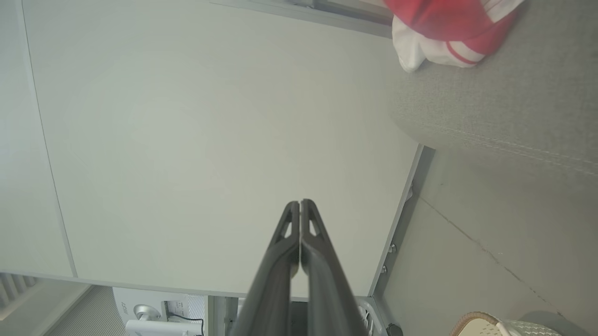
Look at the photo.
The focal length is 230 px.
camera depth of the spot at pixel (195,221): 0.754 meters
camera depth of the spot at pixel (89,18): 0.543 meters
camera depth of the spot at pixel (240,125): 0.681 meters
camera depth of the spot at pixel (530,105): 0.154 meters
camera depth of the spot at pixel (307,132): 0.703 meters
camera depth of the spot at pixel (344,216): 0.792 meters
